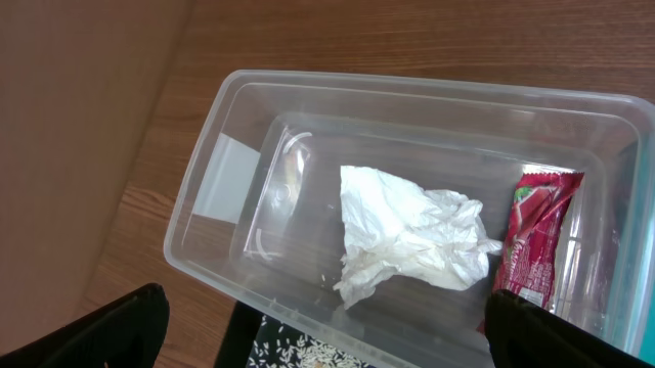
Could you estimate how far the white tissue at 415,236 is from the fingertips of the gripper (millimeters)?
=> About 190 millimetres.
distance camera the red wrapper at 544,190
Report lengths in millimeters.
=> About 254 millimetres.
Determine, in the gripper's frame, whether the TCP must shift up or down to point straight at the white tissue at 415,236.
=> Down.
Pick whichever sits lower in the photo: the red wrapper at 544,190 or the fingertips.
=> The fingertips.
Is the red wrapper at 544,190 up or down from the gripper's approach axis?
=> Down.
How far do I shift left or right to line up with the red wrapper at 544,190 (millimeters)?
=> Right: 167 millimetres.
